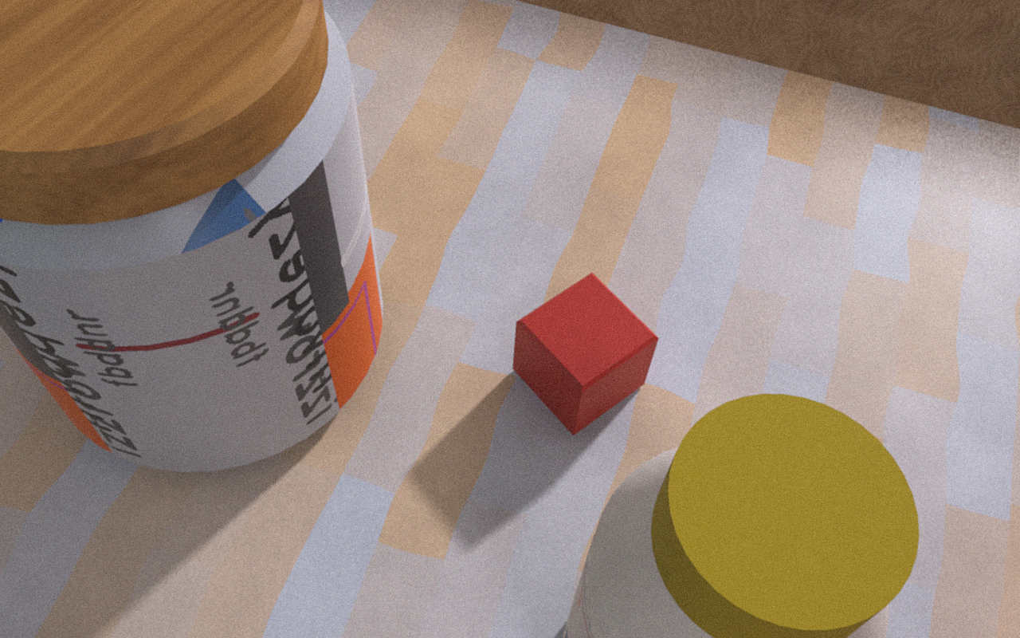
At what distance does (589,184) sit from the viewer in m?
0.258

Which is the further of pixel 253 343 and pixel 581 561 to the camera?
pixel 581 561

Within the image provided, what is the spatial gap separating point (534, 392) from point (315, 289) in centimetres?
6.7

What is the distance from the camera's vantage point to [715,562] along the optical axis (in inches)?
4.31

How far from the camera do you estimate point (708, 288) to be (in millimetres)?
240

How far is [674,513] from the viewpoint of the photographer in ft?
0.369

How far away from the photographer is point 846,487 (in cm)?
11.5

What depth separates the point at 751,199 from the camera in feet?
0.842

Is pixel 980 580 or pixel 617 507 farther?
pixel 980 580

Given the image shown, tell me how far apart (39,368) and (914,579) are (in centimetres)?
18.1

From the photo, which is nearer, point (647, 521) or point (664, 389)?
point (647, 521)

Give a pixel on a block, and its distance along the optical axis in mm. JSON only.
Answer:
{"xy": [582, 352], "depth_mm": 202}

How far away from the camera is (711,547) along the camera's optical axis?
110 mm

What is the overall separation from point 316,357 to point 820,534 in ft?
0.355

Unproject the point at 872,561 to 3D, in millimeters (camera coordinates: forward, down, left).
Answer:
(110, 28, -42)

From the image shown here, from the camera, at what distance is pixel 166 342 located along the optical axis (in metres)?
0.160

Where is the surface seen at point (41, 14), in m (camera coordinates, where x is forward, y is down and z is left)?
(0.141, -0.045, 0.070)

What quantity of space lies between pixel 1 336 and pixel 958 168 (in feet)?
0.833
